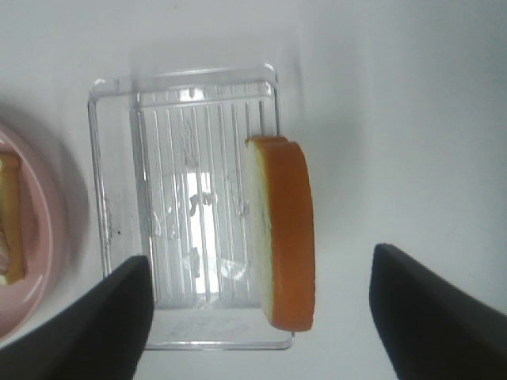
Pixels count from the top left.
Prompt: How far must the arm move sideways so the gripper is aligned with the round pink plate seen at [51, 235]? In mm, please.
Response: The lateral offset of the round pink plate from the gripper fingertips is 149 millimetres to the left.

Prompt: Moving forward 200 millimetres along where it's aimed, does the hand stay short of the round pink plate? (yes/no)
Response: No

